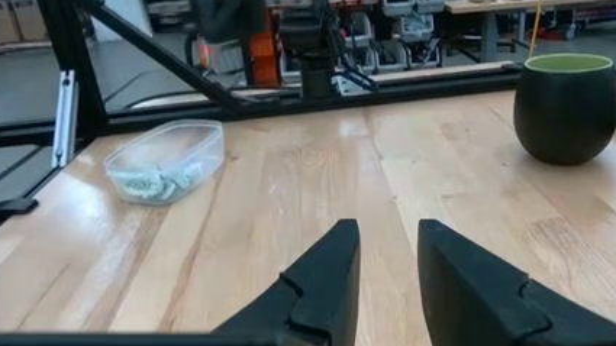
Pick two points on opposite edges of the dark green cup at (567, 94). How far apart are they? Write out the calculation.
Real size ≈ 12.0 cm
Endpoints: (565, 164), (569, 54)
Size in the image = √((569 − 565)² + (164 − 54)²) = 110 px
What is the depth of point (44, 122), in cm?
77.8
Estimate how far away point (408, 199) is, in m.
0.469
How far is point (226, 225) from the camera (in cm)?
45.7
